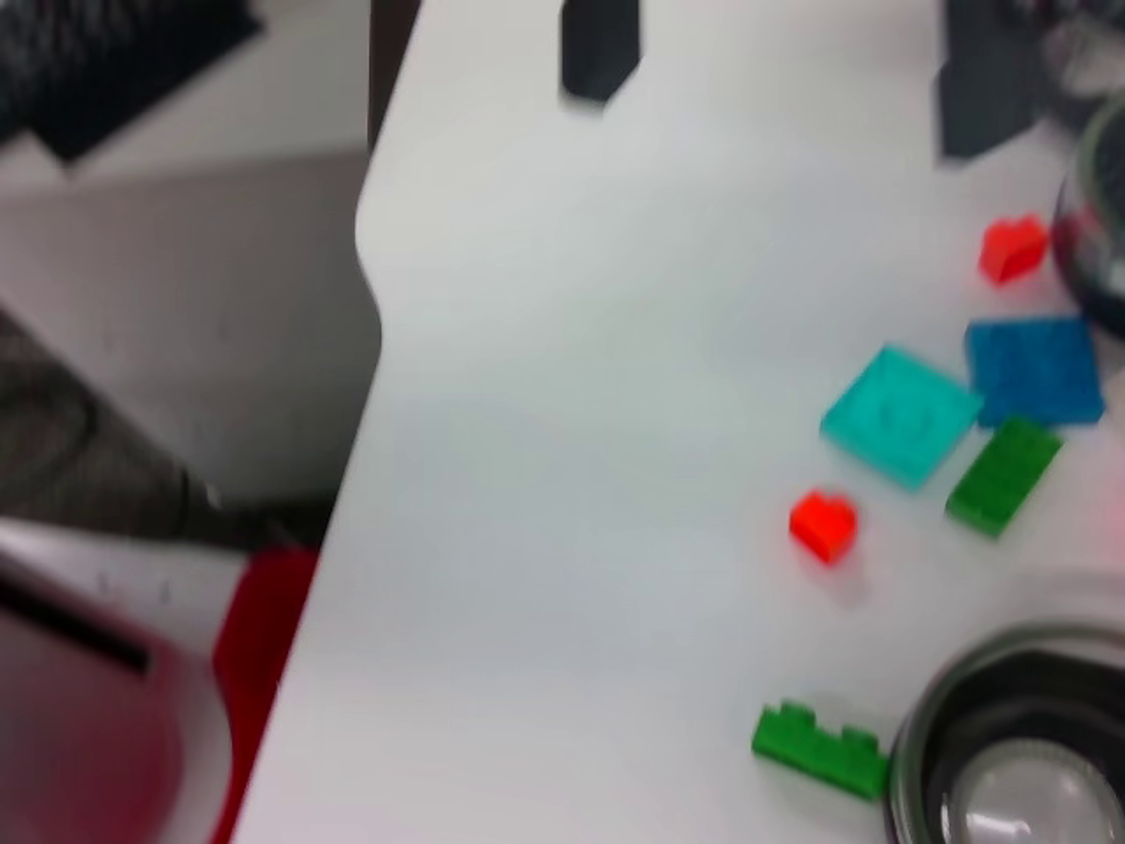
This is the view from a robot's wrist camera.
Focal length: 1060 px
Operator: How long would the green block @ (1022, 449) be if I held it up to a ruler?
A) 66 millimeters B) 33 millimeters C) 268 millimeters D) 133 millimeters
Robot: B) 33 millimeters
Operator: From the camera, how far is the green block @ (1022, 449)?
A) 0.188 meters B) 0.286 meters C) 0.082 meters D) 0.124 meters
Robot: B) 0.286 meters
